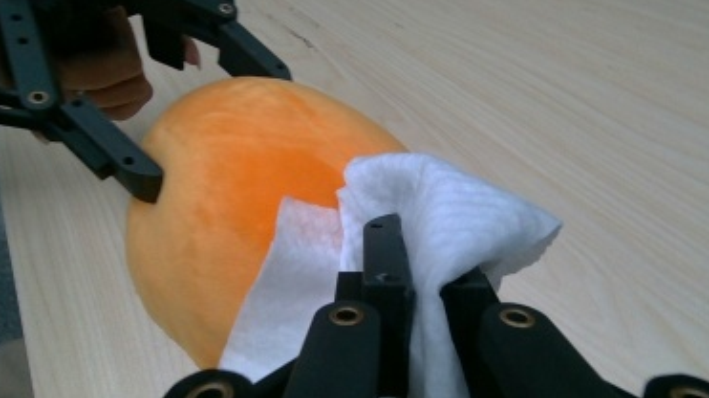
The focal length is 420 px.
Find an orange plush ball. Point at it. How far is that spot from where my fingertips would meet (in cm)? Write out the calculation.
Where the fingertips would meet: pixel (397, 242), depth ≈ 11.2 cm
Orange plush ball: pixel (257, 140), depth ≈ 13.0 cm
Ahead = object depth - fingertip depth = 13.0 - 11.2 = 1.8 cm
Right of the fingertips ≈ -4.2 cm
Down from the fingertips ≈ -3.1 cm
Distance = sqrt(ahead^2 + right^2 + down^2) = sqrt(1.8^2 + (-4.2)^2 + (-3.1)^2) = 5.5 cm
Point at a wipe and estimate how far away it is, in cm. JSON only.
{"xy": [471, 224], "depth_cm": 8.9}
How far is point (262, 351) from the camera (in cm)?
10.4
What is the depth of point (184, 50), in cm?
19.5
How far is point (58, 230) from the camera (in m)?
0.257
